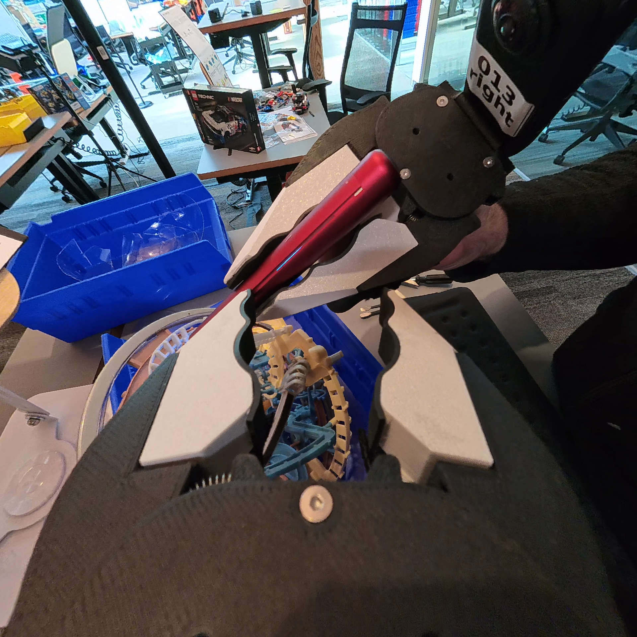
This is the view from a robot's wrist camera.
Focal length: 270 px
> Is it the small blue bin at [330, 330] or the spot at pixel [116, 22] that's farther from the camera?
spot at pixel [116, 22]
